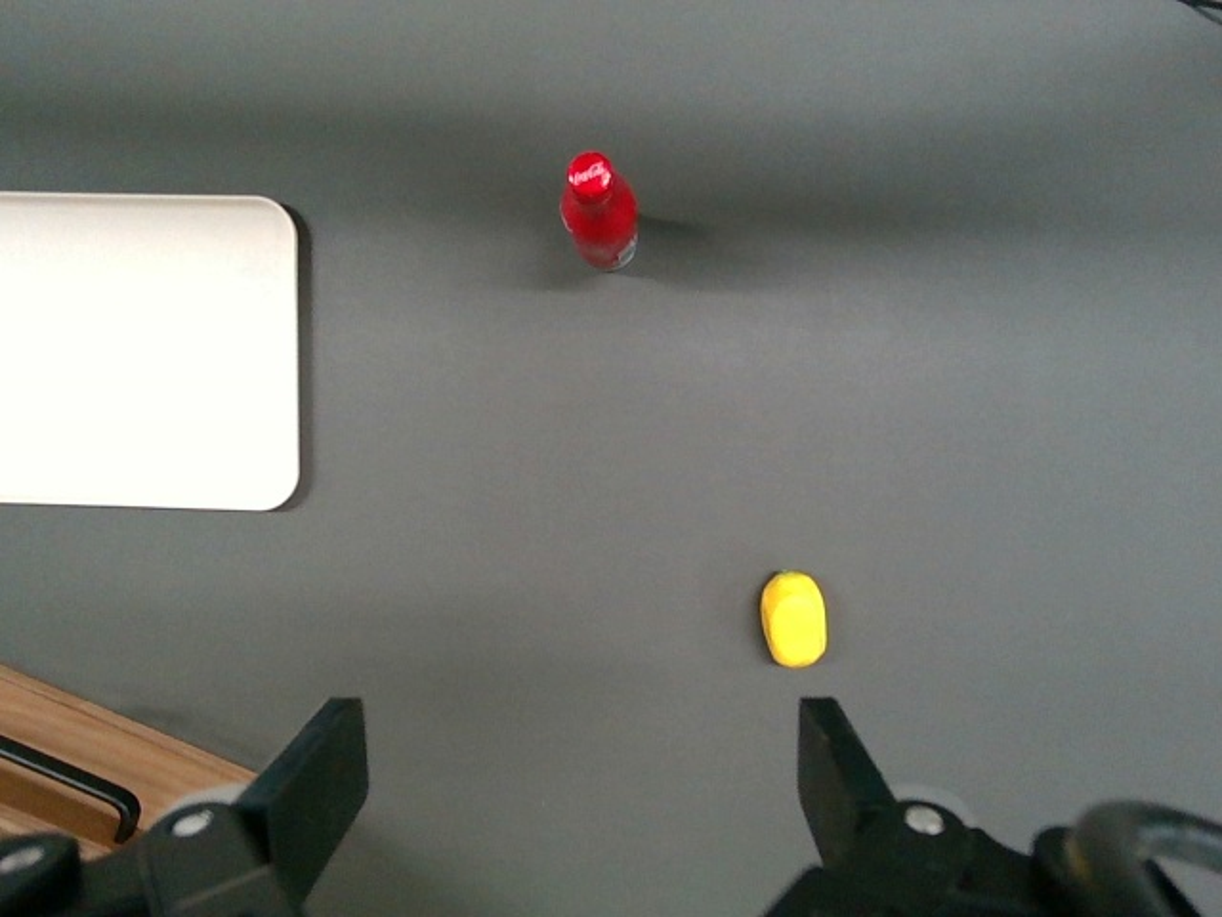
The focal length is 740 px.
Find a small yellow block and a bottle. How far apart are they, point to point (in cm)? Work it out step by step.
Small yellow block: at (791, 602), depth ≈ 59.3 cm
Bottle: at (600, 201), depth ≈ 45.0 cm
Gap in the image plane ≈ 31.2 cm
Depth gap = 59.3 - 45.0 = 14.3 cm
Straight-line distance = √(gap in the image plane² + depth gap²) = √(31.2² + 14.3²) = 34.3 cm
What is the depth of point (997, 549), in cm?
62.3
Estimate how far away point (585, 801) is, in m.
0.65
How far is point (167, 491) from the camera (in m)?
0.64
